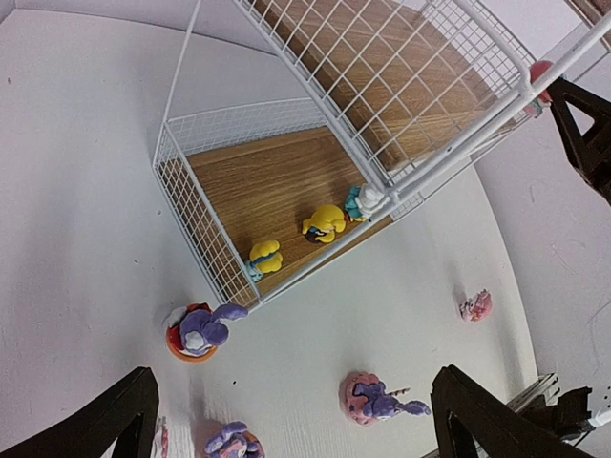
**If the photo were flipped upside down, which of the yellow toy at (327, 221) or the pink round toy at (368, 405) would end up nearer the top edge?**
the pink round toy

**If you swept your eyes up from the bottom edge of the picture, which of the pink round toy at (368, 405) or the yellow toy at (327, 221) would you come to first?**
the pink round toy

